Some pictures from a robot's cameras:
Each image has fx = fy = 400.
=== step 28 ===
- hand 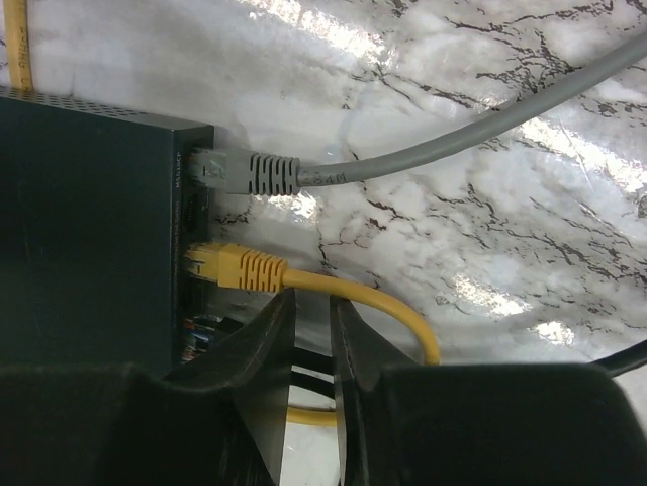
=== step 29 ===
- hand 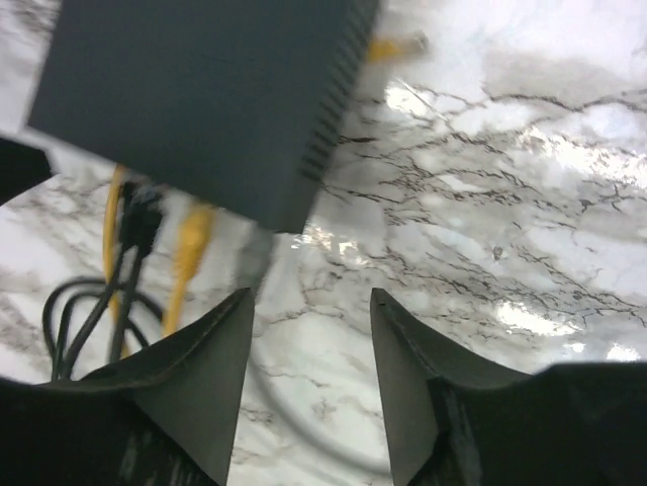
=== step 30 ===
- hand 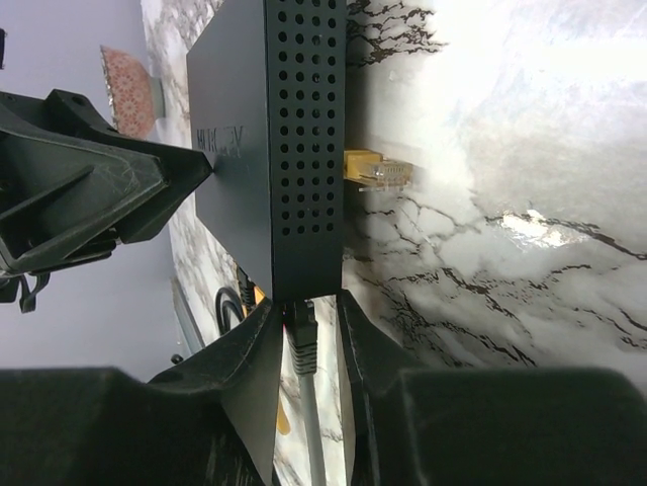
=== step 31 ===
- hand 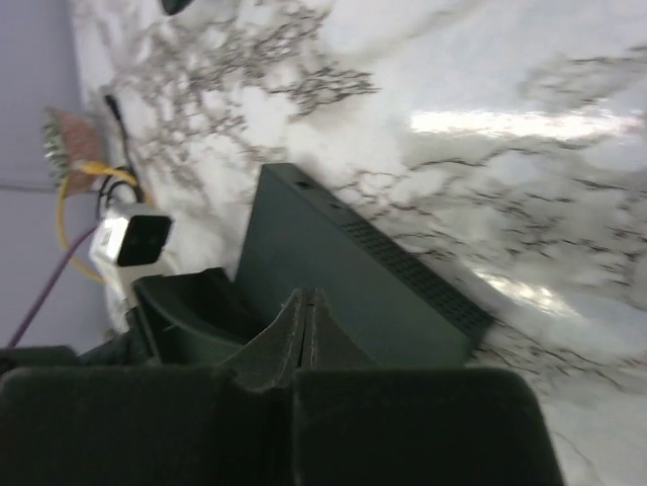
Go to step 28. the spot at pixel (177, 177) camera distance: 0.117m
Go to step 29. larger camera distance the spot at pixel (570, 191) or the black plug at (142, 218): the black plug at (142, 218)
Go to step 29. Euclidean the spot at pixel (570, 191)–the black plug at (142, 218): 0.229m
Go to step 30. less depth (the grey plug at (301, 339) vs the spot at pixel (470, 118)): the spot at pixel (470, 118)
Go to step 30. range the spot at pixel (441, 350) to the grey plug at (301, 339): 0.049m
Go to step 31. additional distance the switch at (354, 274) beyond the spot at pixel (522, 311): 0.033m
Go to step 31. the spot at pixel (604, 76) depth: 0.136m
